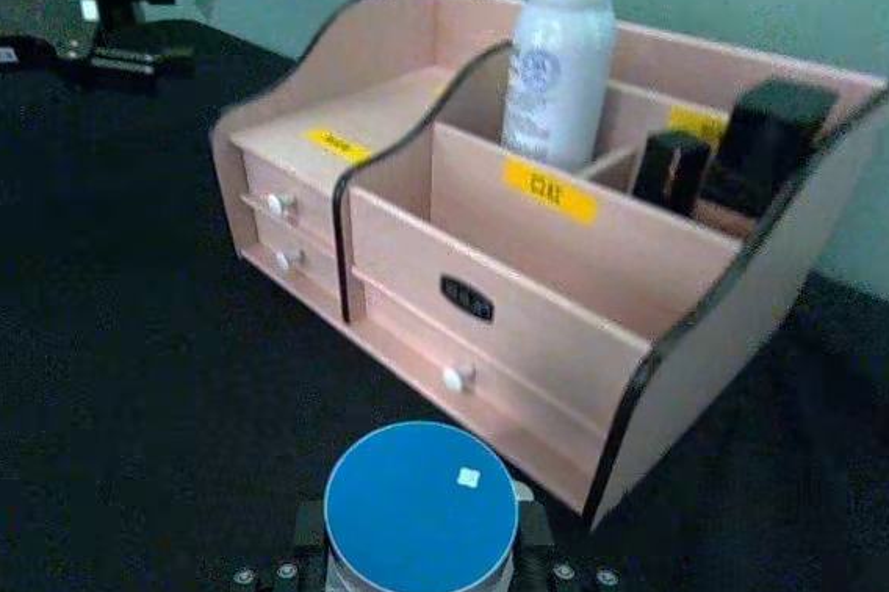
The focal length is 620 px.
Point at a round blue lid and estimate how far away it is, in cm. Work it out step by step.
Position in the image: (421, 503)
Endpoints: (324, 510), (517, 510)
Size in the image = 517 − 324 = 193 px
Actual size ≈ 4.6 cm
Distance from the camera = focal length × actual size ÷ size in the image = 620 × 4.6 ÷ 193 = 14.8 cm
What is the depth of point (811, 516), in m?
0.254
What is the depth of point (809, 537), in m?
0.247
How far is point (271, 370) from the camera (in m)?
0.330
